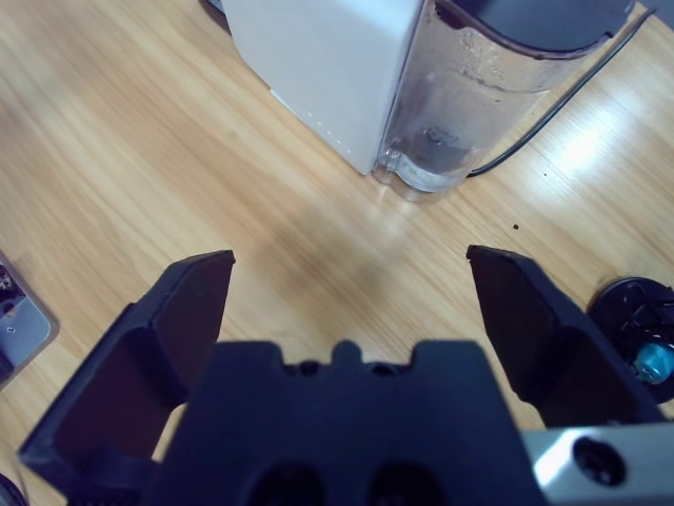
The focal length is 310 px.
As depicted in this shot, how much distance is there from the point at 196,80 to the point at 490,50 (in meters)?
0.28

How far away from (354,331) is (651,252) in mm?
298

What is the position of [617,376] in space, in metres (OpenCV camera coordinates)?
(0.055, 0.022, 0.062)

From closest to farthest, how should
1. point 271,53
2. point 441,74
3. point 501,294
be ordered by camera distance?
point 501,294, point 441,74, point 271,53

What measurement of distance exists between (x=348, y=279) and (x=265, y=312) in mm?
74

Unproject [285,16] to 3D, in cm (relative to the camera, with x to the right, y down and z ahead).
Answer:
(-3.8, -16.1, 19.8)

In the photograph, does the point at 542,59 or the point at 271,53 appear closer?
the point at 542,59

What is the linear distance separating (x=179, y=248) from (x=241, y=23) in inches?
7.42

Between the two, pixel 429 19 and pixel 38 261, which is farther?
pixel 38 261

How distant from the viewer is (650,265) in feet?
0.96

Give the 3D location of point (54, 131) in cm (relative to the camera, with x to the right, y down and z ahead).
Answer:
(-26.6, -12.5, 27.7)

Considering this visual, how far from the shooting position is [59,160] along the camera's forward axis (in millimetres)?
272

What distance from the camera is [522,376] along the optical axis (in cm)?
8.6

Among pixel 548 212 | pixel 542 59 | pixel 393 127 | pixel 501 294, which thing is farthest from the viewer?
pixel 548 212

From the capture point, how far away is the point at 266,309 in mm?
262

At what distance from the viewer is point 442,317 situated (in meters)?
0.27

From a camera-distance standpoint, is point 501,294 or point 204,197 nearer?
point 501,294

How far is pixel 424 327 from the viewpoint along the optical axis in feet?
0.88

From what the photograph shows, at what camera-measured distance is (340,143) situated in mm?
275

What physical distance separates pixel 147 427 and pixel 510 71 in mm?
184

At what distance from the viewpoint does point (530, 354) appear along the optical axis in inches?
3.26

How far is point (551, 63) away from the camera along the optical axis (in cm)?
12.9

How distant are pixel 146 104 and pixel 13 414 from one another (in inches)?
11.14
